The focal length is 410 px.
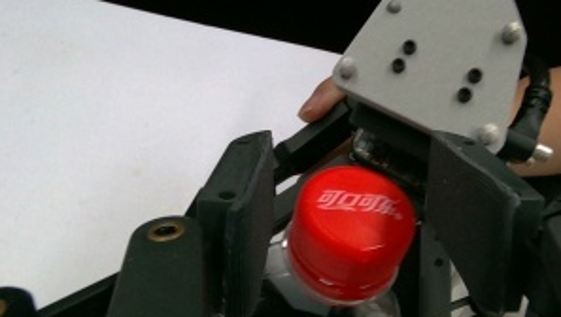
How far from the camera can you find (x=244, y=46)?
509 millimetres

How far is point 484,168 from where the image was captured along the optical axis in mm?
80

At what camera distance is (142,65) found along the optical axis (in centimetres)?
45.1

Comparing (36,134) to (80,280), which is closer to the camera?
(80,280)

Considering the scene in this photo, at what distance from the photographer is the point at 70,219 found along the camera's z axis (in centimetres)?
31.5

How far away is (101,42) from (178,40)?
0.081 meters

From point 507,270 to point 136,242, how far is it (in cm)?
6.8

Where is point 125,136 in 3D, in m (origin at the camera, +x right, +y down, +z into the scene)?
(-0.135, -0.019, 0.379)

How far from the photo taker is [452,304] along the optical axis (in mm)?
155

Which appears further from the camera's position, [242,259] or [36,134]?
[36,134]

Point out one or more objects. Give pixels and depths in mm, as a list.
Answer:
- red cap [352, 233]: 99 mm

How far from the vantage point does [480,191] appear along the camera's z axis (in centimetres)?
7.9

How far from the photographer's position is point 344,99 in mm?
186

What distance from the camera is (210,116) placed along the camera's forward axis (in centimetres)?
41.6

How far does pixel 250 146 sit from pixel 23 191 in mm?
290

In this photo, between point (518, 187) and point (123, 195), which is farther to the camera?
point (123, 195)

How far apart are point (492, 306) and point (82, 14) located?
1.752 feet

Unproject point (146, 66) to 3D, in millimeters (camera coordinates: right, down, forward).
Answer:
(-140, -97, 451)
